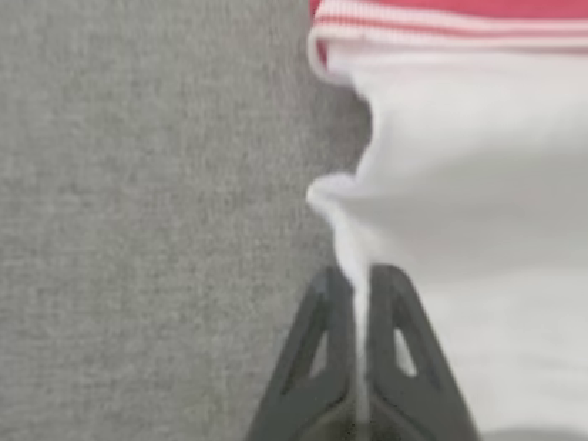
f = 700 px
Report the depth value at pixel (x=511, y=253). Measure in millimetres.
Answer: 128 mm.
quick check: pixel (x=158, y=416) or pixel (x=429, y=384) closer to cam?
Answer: Pixel (x=429, y=384).
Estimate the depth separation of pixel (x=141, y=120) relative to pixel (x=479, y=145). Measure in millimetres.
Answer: 23 mm.
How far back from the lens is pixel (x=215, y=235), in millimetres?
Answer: 132 mm.
